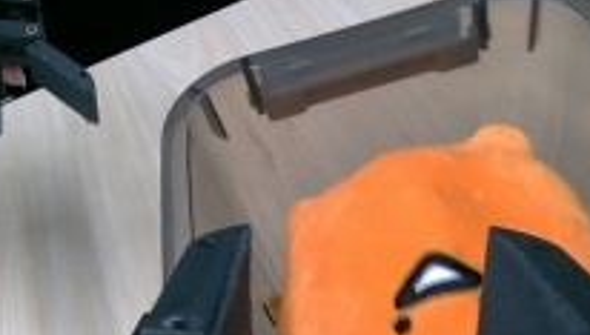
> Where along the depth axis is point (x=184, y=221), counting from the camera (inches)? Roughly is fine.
Roughly 8 inches.
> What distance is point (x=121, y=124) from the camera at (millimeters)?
Close to 459 millimeters.
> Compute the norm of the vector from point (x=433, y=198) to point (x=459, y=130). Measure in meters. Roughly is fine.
Approximately 0.09 meters.
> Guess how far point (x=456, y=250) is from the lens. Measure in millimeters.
The depth is 185 millimeters.
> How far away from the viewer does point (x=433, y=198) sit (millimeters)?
202 millimeters.
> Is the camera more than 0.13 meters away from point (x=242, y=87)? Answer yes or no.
Yes.
